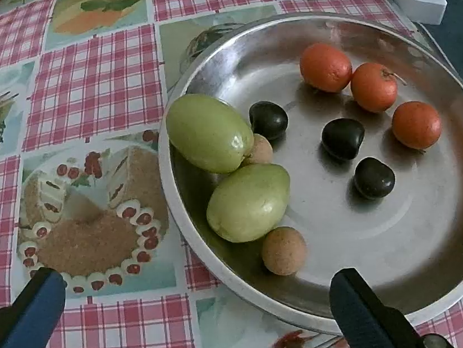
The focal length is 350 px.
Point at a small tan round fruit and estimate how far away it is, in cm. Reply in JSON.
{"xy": [285, 250], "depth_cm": 17.6}
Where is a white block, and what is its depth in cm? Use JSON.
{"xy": [422, 6], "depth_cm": 26.1}
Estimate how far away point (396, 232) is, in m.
0.19
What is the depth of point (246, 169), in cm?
19.3
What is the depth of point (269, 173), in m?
0.19
